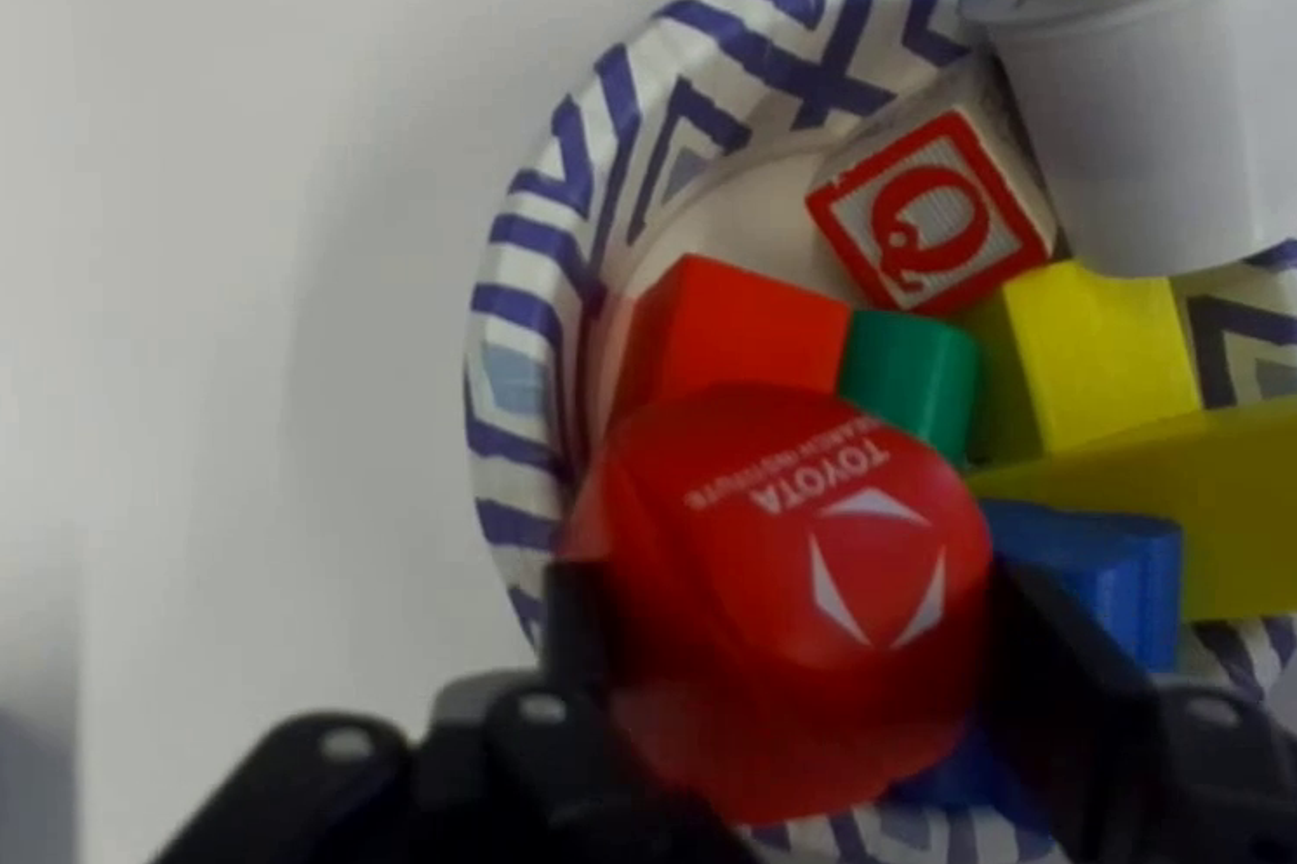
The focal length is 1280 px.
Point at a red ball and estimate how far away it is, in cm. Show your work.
Pixel: (783, 532)
Opposite edges: (725, 384), (858, 801)
Span in pixels = sqrt((858 - 725)**2 + (801 - 384)**2) = 438 px
Real span ~ 5.7 cm
Distance = focal length * real span / span in pixels = 1280 * 5.7 / 438 = 16.7 cm
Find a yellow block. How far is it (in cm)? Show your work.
Pixel: (1278, 477)
Opposite edges: (1181, 416), (1219, 617)
Span in pixels = sqrt((1219 - 1181)**2 + (617 - 416)**2) = 205 px
Real span ~ 3.2 cm
Distance = focal length * real span / span in pixels = 1280 * 3.2 / 205 = 20.0 cm
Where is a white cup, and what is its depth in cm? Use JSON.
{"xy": [1153, 25], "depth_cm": 17.3}
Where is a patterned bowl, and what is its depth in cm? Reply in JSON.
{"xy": [805, 37], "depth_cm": 20.7}
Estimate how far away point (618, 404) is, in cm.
21.3
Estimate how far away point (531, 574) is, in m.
0.19
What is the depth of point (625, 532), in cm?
16.1
